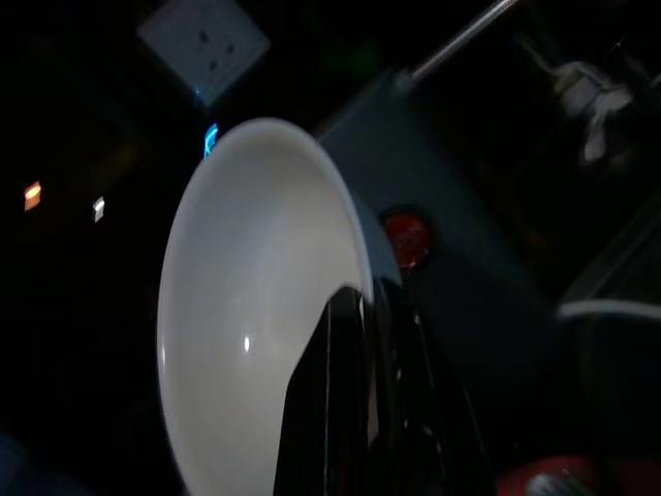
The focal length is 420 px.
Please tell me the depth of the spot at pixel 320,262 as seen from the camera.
158 mm
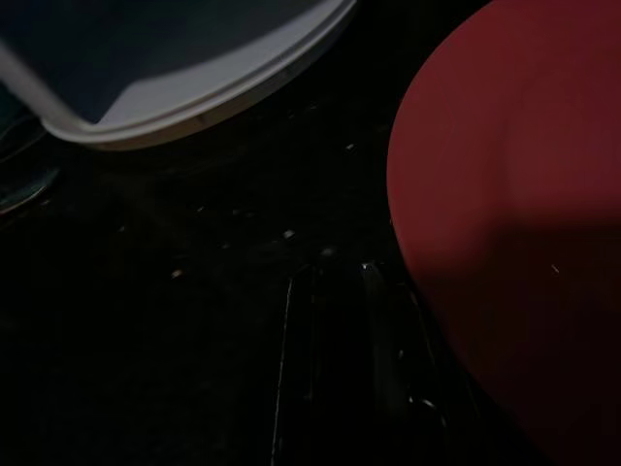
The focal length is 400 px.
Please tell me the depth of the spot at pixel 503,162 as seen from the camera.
120 mm
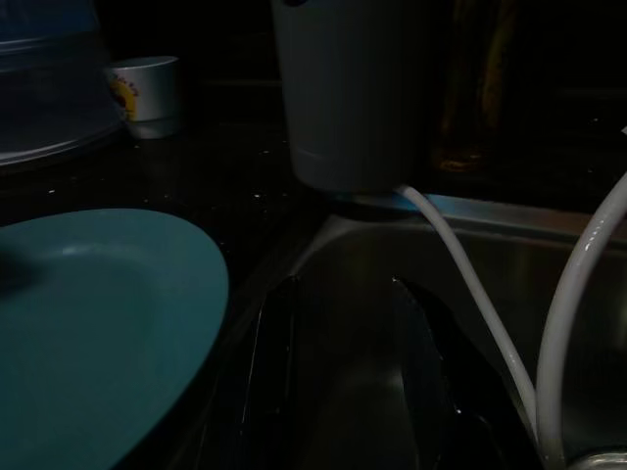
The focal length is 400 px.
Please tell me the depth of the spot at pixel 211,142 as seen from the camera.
439 mm
